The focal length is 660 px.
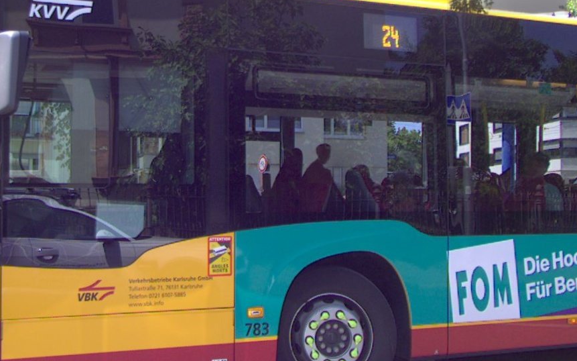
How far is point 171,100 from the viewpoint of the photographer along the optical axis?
4.27m

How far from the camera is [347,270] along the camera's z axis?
15.6 ft

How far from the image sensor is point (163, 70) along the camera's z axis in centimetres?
421

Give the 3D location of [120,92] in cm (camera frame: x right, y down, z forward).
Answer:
(-107, -53, 406)

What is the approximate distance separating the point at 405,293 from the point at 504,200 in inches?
61.7

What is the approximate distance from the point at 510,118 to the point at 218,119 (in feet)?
18.1

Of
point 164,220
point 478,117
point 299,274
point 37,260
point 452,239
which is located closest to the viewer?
point 37,260

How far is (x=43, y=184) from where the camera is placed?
144 inches

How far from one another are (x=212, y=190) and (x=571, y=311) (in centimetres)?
322

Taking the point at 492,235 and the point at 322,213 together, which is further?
the point at 492,235

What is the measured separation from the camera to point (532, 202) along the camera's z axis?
5719 millimetres

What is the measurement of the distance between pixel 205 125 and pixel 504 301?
271 centimetres

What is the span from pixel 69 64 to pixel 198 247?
1351 millimetres

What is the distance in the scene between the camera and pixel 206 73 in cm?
422

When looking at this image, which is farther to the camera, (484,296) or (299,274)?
(484,296)

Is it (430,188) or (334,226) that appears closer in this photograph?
(334,226)

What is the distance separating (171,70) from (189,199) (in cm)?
84

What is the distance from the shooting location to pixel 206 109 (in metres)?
4.21

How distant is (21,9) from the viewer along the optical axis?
3.66 m

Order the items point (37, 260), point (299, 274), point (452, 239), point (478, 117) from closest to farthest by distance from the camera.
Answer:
point (37, 260) < point (299, 274) < point (452, 239) < point (478, 117)

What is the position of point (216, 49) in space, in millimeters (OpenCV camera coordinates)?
(-469, -805, 4201)

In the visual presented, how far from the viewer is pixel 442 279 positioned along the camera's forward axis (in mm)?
5066

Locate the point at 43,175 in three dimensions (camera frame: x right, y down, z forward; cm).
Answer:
(-150, -3, 387)
